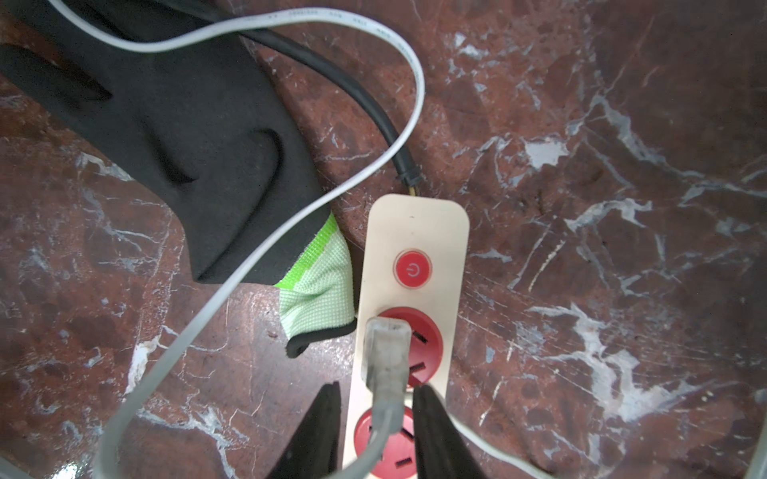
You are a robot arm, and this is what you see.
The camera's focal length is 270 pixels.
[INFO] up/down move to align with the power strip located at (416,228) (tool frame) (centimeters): 3.8 up
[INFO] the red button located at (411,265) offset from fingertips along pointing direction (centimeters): 4.3
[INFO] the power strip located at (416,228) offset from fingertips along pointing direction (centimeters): 4.8
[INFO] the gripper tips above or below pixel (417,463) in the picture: above
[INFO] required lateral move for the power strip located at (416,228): right
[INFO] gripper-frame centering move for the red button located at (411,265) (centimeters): 1.6 right / 2.4 up
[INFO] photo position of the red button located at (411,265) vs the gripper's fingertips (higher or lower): higher
